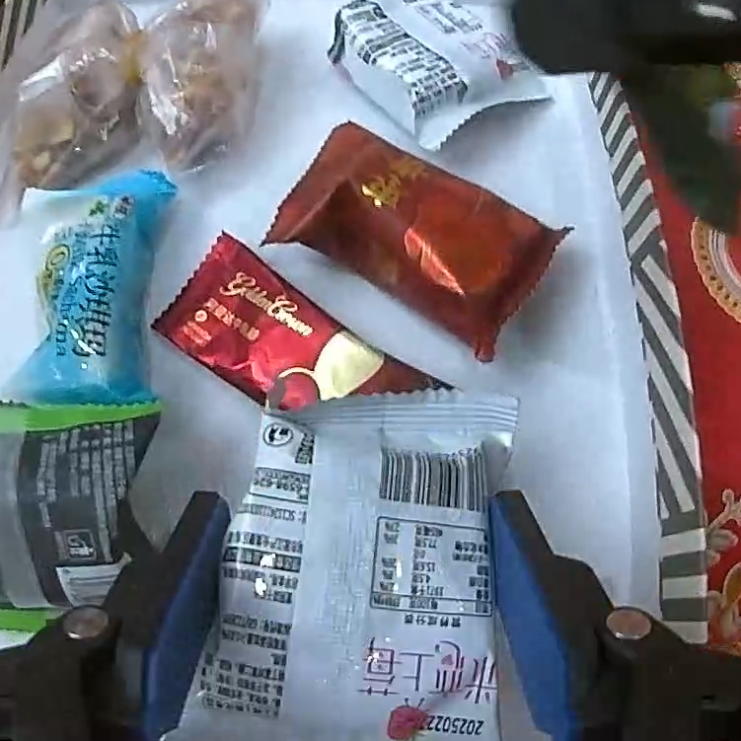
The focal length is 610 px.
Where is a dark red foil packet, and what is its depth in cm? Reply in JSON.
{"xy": [275, 332], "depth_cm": 15.3}
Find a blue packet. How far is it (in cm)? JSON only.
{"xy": [93, 292], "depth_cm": 13.8}
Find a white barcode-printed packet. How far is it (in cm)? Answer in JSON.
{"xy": [423, 55], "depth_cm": 17.8}
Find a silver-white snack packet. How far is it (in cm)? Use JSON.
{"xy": [364, 588], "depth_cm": 9.9}
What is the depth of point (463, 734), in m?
0.089
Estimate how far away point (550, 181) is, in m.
0.183
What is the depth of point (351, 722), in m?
0.090
